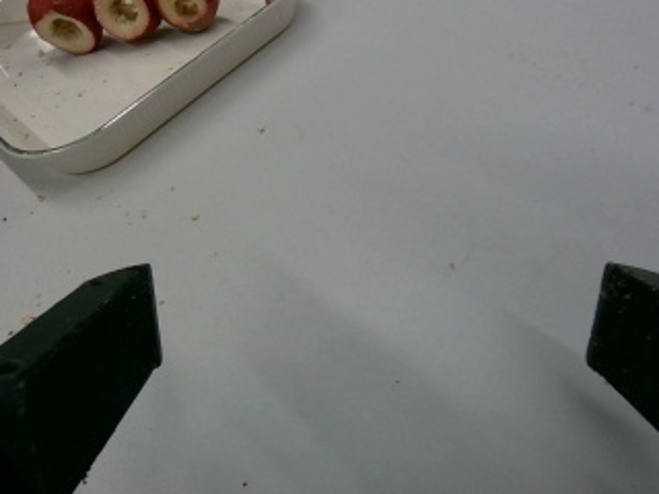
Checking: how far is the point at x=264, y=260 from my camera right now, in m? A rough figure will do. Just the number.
0.14
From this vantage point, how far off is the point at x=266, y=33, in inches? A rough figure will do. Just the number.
8
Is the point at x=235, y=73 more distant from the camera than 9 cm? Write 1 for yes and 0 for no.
1
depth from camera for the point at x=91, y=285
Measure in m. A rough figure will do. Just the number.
0.08
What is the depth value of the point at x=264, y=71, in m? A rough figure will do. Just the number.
0.19
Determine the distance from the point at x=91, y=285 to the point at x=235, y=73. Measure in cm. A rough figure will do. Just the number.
14
